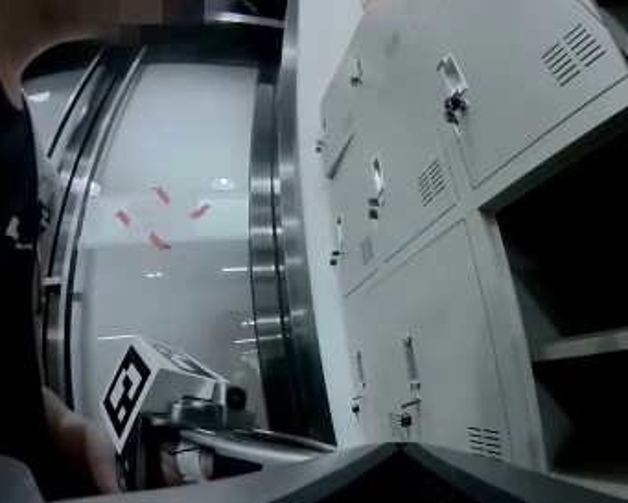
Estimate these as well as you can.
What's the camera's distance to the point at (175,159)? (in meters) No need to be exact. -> Its depth is about 1.32 m.
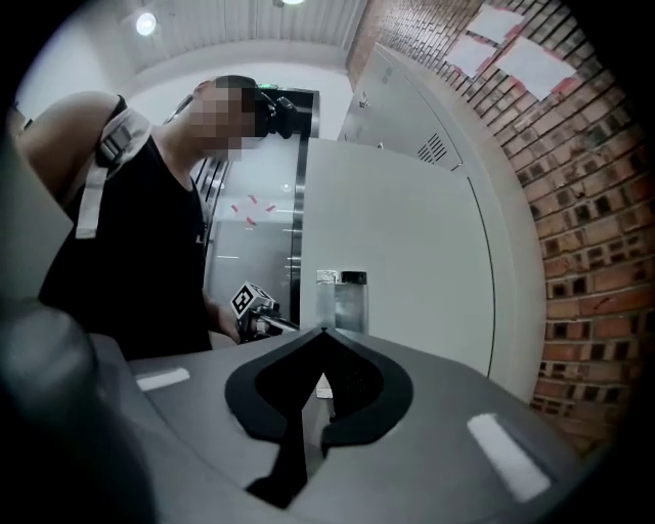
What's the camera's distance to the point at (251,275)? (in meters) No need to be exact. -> Its depth is about 1.10 m.
